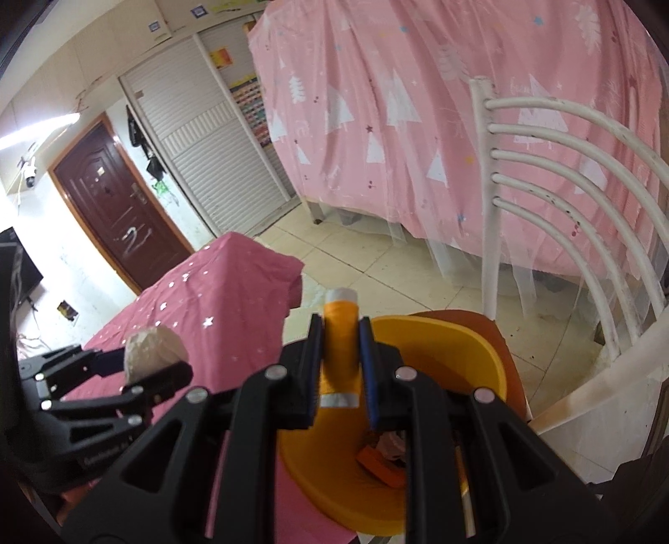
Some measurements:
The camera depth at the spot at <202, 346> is 21.0cm.
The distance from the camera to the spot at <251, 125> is 191.5cm.
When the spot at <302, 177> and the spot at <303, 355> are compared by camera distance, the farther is the spot at <302, 177>.
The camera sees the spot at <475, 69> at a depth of 53.6cm.
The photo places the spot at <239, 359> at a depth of 20.9cm.
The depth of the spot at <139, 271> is 220.7cm.
